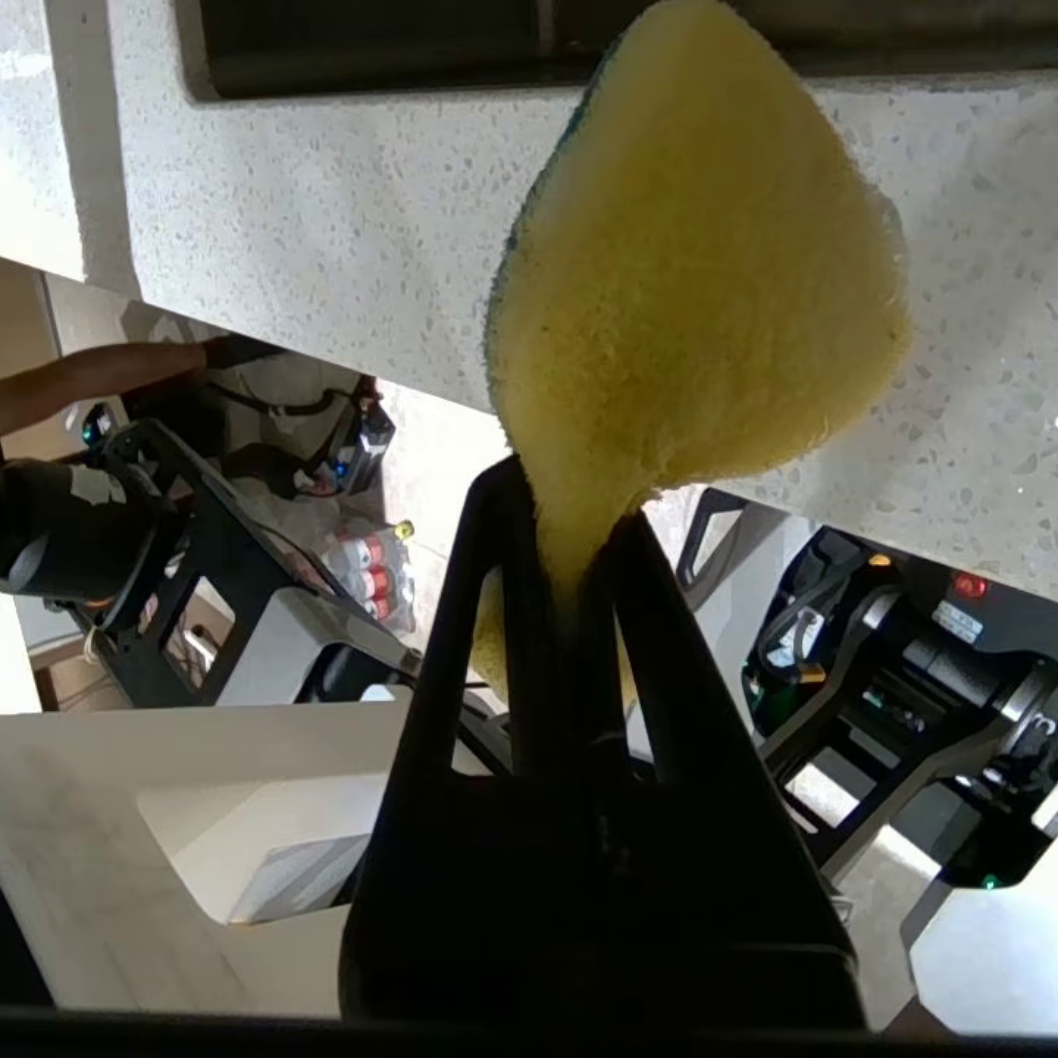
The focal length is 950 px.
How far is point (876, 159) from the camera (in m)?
0.196
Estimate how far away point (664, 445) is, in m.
0.106
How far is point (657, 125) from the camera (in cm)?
10.6
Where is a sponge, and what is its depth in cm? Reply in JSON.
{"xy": [689, 281], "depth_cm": 10.6}
